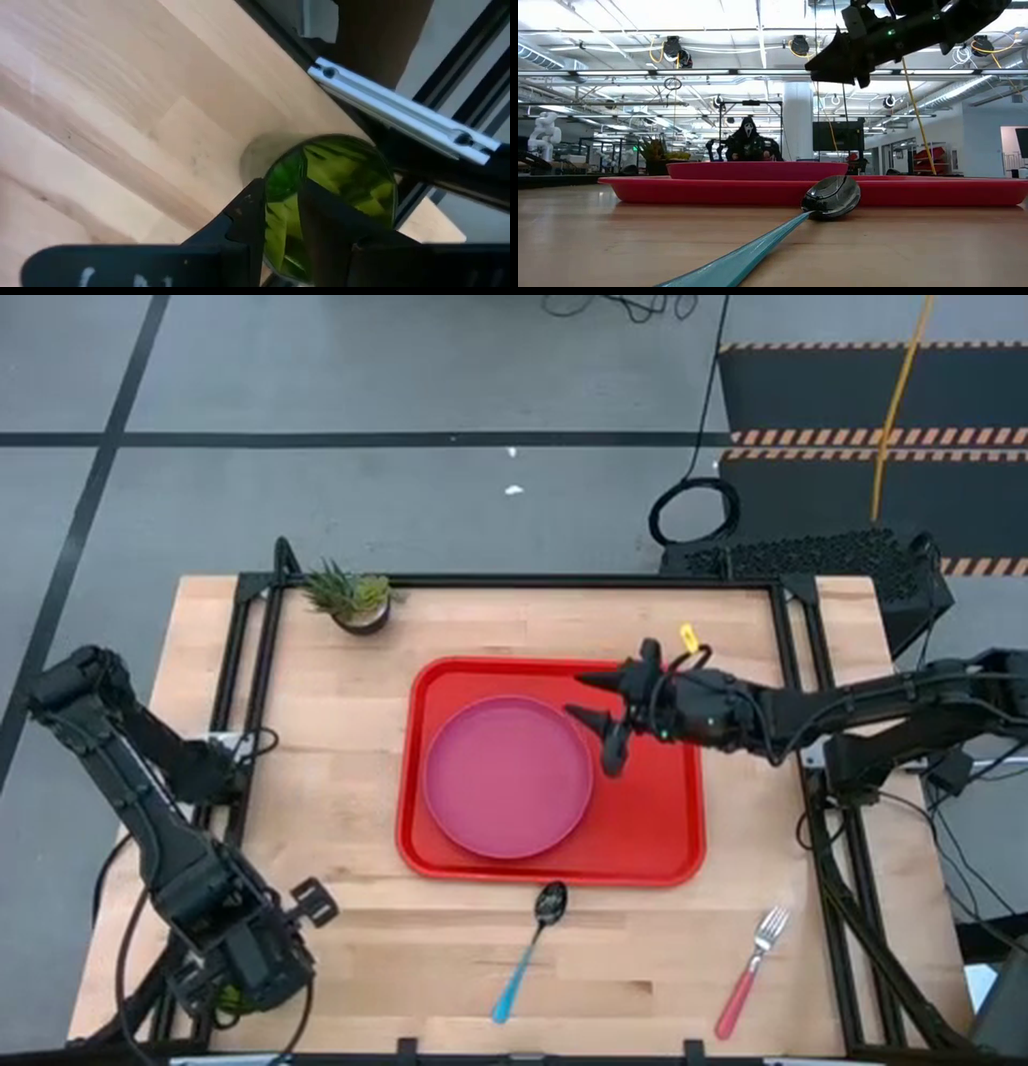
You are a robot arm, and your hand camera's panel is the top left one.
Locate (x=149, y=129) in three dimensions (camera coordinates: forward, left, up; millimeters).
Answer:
(216, 88, 12)

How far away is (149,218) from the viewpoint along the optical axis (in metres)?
0.225

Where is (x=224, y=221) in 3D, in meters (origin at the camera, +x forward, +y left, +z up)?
(0.067, 0.008, -0.020)

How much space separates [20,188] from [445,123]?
322 mm

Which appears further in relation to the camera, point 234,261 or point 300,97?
point 300,97

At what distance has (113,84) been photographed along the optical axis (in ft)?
0.675

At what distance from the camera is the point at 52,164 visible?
20.3 cm

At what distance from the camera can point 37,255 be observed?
0.118 feet

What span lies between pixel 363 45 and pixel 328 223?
9.19 inches

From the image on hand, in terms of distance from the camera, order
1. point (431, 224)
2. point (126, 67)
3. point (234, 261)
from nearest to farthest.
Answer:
point (234, 261) < point (126, 67) < point (431, 224)

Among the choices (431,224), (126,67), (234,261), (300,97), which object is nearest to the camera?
(234,261)

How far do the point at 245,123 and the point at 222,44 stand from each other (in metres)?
0.071

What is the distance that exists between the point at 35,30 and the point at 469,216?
477 millimetres

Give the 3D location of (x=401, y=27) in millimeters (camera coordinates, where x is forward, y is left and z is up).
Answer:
(259, -147, 117)

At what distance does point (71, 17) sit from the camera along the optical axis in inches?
7.63

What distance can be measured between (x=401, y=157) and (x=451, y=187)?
0.183 feet

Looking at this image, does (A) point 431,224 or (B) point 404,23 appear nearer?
(B) point 404,23

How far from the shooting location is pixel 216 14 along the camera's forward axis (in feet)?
0.713

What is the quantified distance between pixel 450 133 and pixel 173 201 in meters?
0.224

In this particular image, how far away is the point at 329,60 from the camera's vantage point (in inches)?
9.69

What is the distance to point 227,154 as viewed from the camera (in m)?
0.234

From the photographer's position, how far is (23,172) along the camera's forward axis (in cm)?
19.9

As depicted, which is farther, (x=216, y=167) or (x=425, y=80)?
(x=425, y=80)
